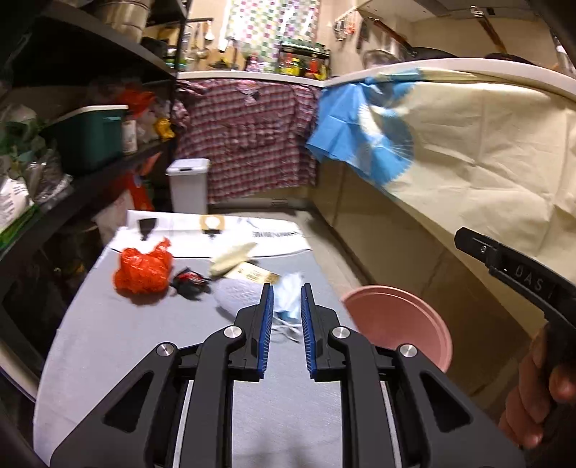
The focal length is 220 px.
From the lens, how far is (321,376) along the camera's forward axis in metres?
0.064

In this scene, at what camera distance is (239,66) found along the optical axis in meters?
1.246

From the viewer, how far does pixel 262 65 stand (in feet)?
4.511

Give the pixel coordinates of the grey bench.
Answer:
(107,335)

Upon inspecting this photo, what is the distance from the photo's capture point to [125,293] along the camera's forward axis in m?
0.285

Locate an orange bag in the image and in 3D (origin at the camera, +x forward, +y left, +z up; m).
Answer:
(142, 270), at (0.272, 0.215, -0.053)

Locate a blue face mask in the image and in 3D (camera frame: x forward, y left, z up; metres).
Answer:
(290, 295), at (0.304, -0.003, -0.086)

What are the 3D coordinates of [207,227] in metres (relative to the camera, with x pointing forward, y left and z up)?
(0.476, 0.181, 0.015)

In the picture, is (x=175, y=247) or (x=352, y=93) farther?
(x=352, y=93)

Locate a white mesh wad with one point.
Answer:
(233, 297)

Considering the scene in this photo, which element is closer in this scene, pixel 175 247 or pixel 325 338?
pixel 325 338

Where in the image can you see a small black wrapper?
[188,280]

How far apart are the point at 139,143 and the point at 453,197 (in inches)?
42.24

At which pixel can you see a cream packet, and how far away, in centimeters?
(232,256), 38.1 centimeters

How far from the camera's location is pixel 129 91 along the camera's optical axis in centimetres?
51.1

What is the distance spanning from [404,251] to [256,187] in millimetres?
898

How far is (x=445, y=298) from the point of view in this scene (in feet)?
1.404

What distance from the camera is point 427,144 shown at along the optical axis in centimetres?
42.5

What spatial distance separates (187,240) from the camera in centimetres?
44.3

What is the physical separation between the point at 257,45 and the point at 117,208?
1.621m

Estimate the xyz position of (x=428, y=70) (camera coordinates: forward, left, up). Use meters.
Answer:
(0.359, -0.359, 0.418)

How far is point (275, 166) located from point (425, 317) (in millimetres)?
1055
